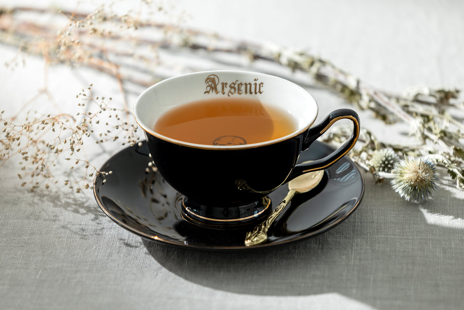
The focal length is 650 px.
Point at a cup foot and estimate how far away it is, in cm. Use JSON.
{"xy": [224, 213], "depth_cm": 35.4}
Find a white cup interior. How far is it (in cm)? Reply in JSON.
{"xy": [199, 86], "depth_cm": 39.6}
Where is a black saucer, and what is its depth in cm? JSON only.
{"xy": [170, 223], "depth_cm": 35.1}
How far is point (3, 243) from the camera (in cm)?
35.5
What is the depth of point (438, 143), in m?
0.429
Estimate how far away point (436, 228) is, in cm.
36.1
